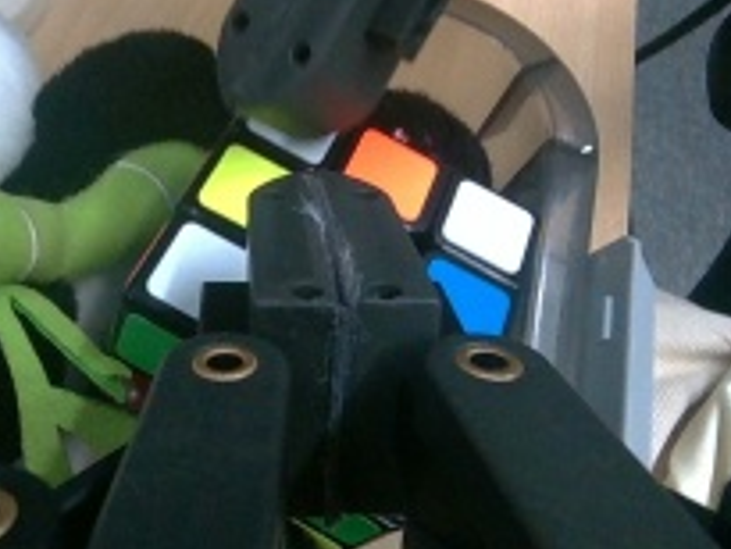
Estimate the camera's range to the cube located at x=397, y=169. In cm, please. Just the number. 11
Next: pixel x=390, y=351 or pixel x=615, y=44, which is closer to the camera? pixel x=390, y=351
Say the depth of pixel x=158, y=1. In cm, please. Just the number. 18
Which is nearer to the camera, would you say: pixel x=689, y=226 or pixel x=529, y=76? pixel x=529, y=76
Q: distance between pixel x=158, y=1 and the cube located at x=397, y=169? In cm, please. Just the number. 10
